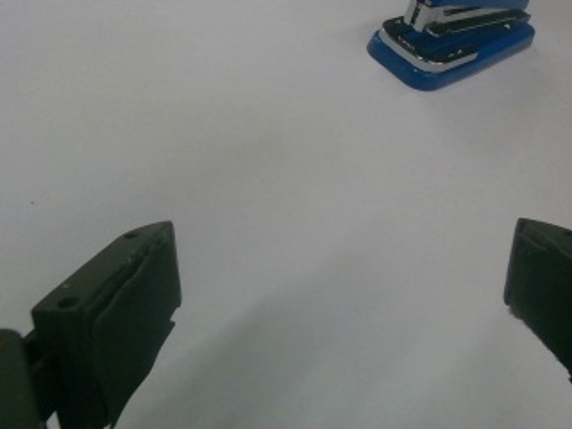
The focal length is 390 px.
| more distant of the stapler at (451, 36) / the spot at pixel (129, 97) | the stapler at (451, 36) |
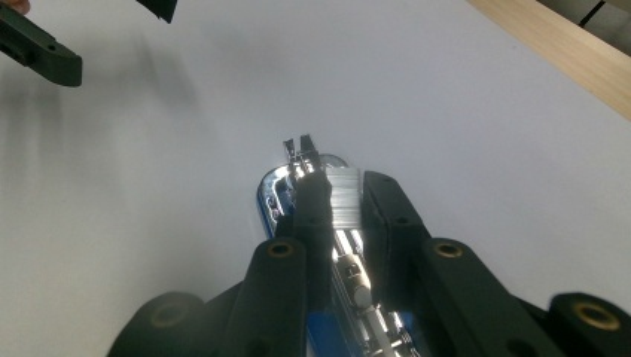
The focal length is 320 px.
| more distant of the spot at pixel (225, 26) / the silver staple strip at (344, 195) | the spot at pixel (225, 26) |
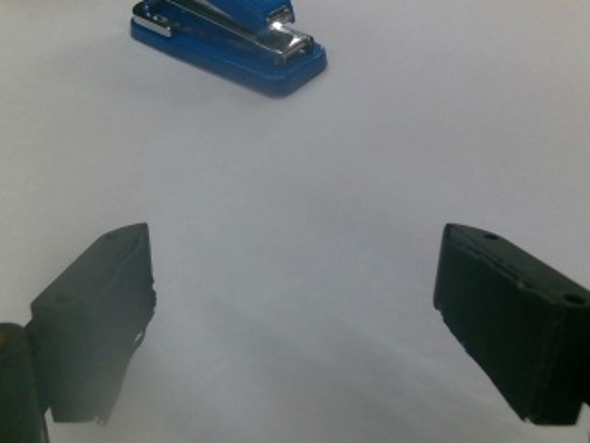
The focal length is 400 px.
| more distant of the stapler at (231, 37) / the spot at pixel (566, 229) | the stapler at (231, 37) |
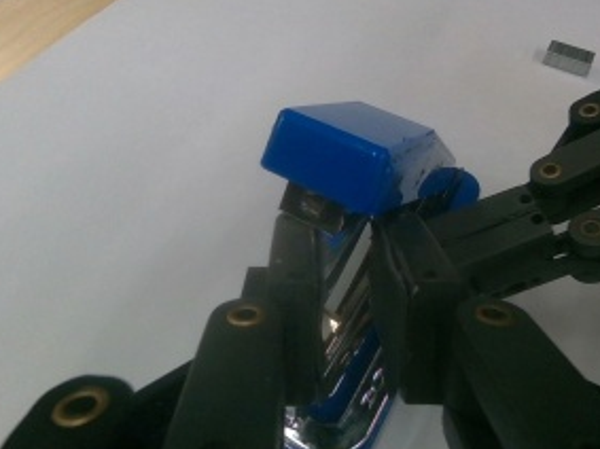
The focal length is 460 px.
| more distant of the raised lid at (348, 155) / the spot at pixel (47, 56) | the spot at pixel (47, 56) |
